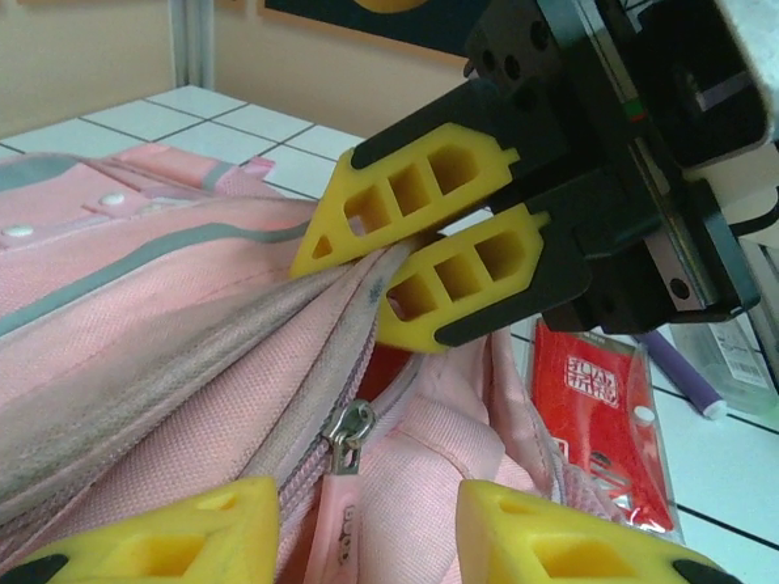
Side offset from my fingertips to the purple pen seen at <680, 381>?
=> 22.3 cm to the right
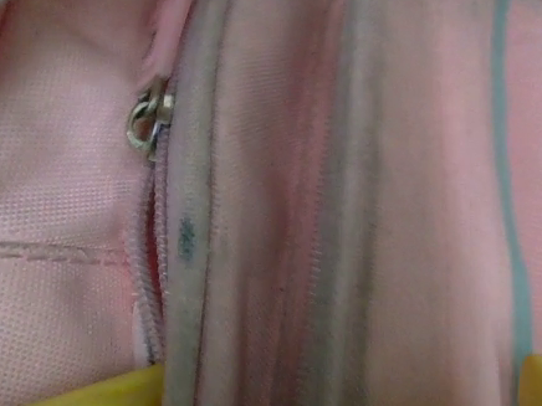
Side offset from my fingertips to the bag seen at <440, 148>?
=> 2.1 cm to the right
